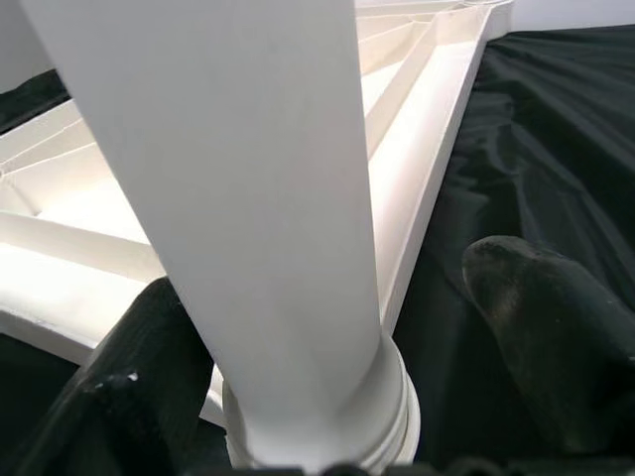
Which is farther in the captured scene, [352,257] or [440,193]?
[440,193]

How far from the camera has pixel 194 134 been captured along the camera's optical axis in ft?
0.165

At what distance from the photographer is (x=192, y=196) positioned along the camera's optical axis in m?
0.053

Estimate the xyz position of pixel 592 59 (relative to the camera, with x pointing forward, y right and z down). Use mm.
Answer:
(381, 262, -165)

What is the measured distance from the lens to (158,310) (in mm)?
66

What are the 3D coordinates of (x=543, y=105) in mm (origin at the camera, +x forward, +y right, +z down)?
(307, 173, -98)

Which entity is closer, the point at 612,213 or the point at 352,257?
the point at 352,257

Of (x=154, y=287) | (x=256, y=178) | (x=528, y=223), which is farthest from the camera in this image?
(x=528, y=223)

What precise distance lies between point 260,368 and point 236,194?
3.1cm

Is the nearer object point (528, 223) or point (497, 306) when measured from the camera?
point (497, 306)

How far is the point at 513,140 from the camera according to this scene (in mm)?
268

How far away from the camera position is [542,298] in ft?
0.234

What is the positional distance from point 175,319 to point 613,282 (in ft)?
0.588

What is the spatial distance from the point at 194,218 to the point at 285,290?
0.016 meters

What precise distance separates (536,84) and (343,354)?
36.3 centimetres

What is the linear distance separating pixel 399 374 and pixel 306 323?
0.034 metres

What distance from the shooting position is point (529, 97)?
0.324 m

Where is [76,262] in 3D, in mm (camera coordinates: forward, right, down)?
(209, -126, 15)

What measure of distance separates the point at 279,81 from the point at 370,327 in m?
0.046

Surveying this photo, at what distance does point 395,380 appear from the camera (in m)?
0.082

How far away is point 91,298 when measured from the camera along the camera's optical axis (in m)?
0.186

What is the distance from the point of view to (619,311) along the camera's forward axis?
0.062 meters

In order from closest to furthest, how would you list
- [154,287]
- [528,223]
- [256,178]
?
1. [256,178]
2. [154,287]
3. [528,223]
